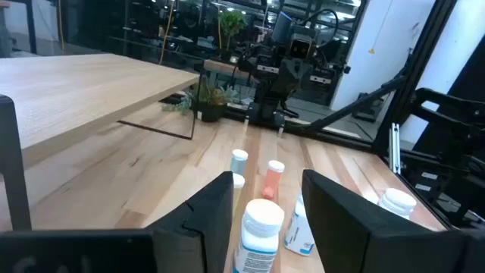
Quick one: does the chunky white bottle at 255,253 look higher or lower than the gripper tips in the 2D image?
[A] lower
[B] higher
A

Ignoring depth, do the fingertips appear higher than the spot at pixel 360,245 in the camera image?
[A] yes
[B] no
A

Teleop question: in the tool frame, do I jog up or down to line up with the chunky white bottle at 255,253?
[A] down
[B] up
A

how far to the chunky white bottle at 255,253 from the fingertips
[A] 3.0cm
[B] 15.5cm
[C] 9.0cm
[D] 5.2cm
B

